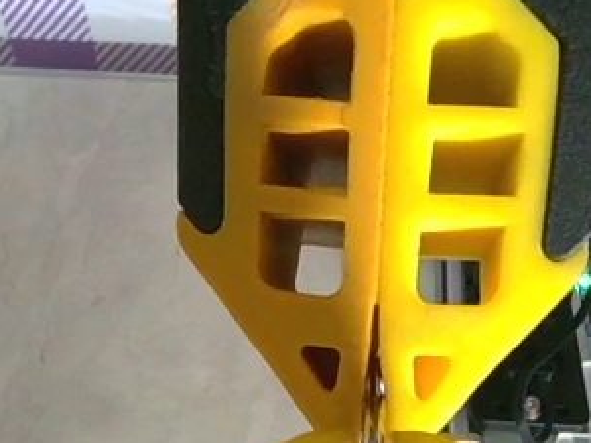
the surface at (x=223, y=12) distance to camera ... 8.9 cm
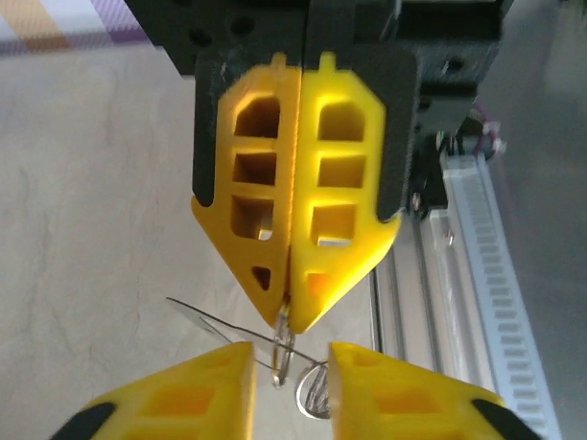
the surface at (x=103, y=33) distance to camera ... 68.9 cm
